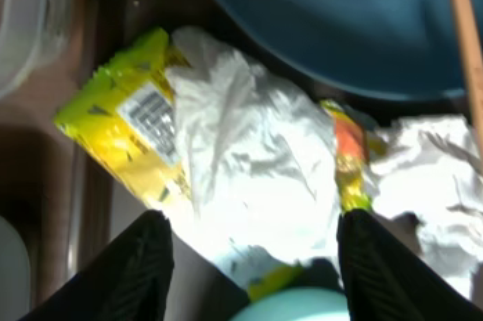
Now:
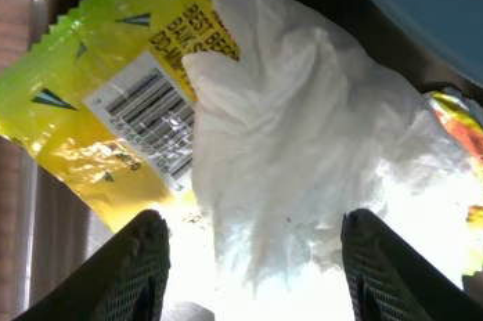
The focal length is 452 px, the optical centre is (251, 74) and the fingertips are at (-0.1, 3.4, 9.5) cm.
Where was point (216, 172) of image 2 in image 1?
[187, 131]
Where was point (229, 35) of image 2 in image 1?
[188, 59]
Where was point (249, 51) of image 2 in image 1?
[199, 64]
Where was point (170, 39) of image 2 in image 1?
[161, 74]
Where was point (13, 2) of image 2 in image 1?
[63, 67]
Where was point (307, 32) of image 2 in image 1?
[230, 52]
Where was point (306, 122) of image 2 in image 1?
[234, 99]
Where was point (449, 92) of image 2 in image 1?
[330, 100]
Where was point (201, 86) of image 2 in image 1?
[176, 82]
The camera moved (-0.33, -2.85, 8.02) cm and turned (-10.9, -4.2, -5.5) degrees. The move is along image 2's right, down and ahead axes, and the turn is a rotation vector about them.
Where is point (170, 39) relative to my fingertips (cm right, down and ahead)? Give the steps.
In image 1: (161, 74)
Lens distortion: small
Corrected for the turn = (161, 74) rotated by (10.9, 4.2, 5.5) degrees = (198, -20)
Shift in y = -20 - 39 = -59 px
Pixels from centre = -20 - 74 = -94 px
Depth = (focal length × move down - pixels from centre × move ahead) / shift = (452 × (-2.85) - (-94) × 8.02) / (-59) = (-1288.2 - (-753.88)) / (-59) = -534.32 / (-59) = 9.1 cm
Right of the camera = (x - centre x) × depth / focal length = (170 - 251) × 9.1 / 452 = -1.6 cm
Down from the camera = (y - centre y) × depth / focal length = (39 - 74) × 9.1 / 452 = -0.7 cm
Offset = (right, down, depth) - fingertips = (-1.6, -0.7, 9.1) - (-0.1, 3.4, 9.5) = (-1.5, -4.1, -0.4) cm
Between the fingers? no
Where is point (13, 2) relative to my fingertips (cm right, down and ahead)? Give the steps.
In image 1: (63, 67)
Lens distortion: small
Corrected for the turn = (63, 67) rotated by (10.9, 4.2, 5.5) degrees = (102, -35)
Shift in x = 102 - 13 = 89 px
Pixels from centre = 102 - 251 = -149 px
Depth = (focal length × move right - pixels from centre × move ahead) / shift = (452 × (-0.33) - (-149) × 8.02) / 89 = (-149.16 - (-1194.98)) / 89 = 1045.82 / 89 = 11.8 cm
Right of the camera = (x - centre x) × depth / focal length = (13 - 251) × 11.8 / 452 = -6.2 cm
Down from the camera = (y - centre y) × depth / focal length = (2 - 74) × 11.8 / 452 = -1.9 cm
Offset = (right, down, depth) - fingertips = (-6.2, -1.9, 11.8) - (-0.1, 3.4, 9.5) = (-6.1, -5.3, 2.3) cm
Between the fingers? no
